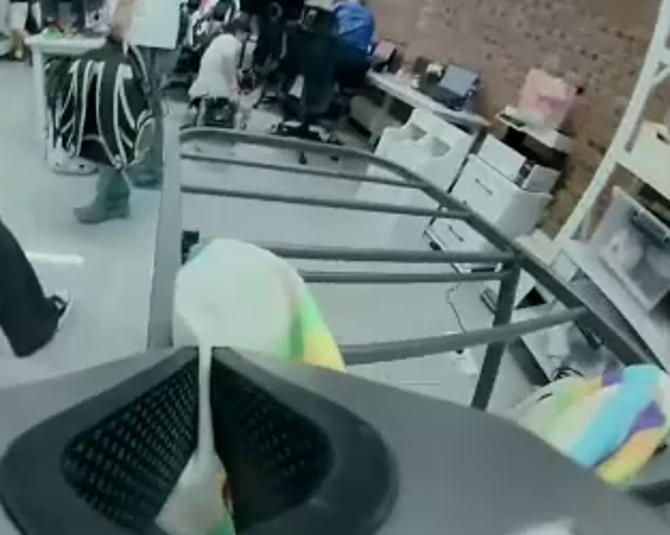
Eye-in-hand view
Please give distance of the spot at pixel (394, 326) from the spot at pixel (397, 377). Report lengths in feet.
1 foot

How far into the scene is the spot at pixel (360, 339), counting from the camera, in feet?
5 feet

is the spot at pixel (90, 180) further away than 7 feet from cam
no

Please verify whether the lens is less than 2.9 feet from the spot at pixel (397, 377).
no

Is the camera closer to the spot at pixel (277, 206) than to the spot at pixel (388, 48)?
yes

Could you tell me how far apart the spot at pixel (360, 339) and the spot at pixel (58, 180) really are, in feet?
6 feet

i need the depth for the spot at pixel (394, 326)
Report lengths in feet.
5 feet

